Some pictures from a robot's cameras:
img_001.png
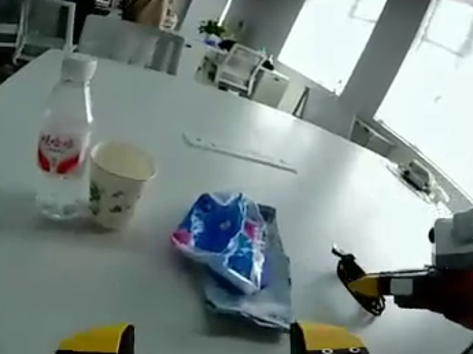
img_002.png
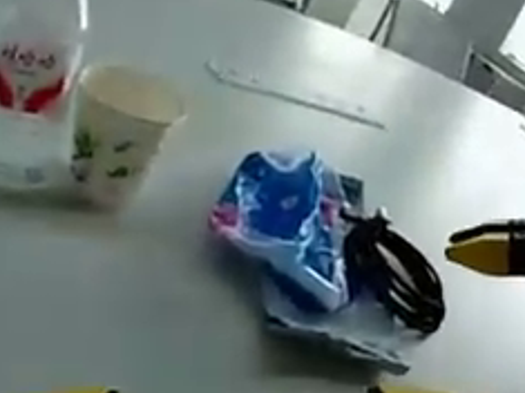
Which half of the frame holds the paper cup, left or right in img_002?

left

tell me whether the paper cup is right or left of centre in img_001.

left

